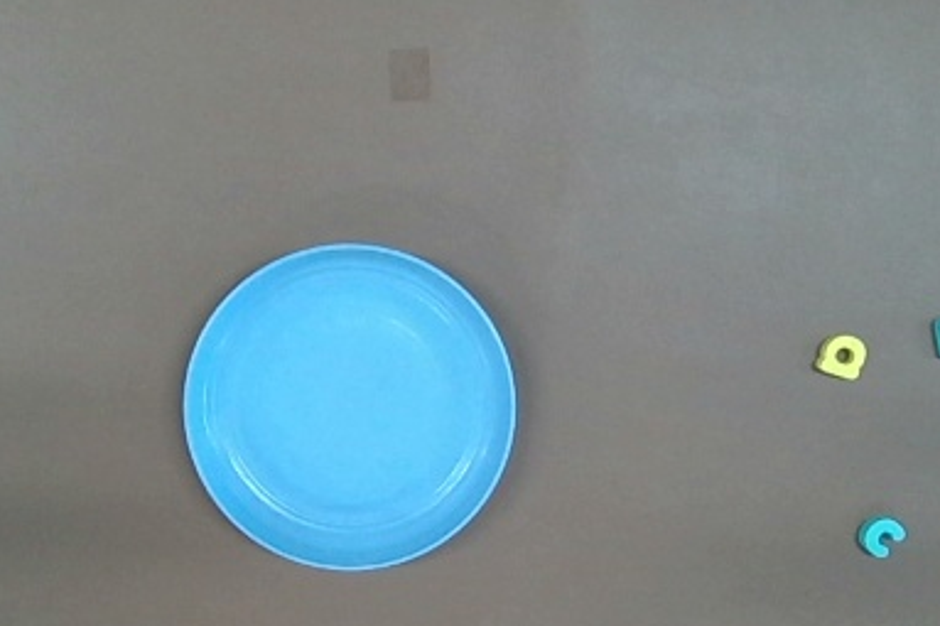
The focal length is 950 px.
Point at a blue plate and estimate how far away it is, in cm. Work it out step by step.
Location: (347, 406)
Endpoints: (185, 407), (514, 407)
Size in the image = 514 - 185 = 329 px
Real size ~ 19.5 cm
Depth = focal length * real size / size in the image = 950 * 19.5 / 329 = 56.3 cm
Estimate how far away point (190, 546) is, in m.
0.604
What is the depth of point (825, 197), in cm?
56.5
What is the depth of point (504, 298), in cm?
57.8
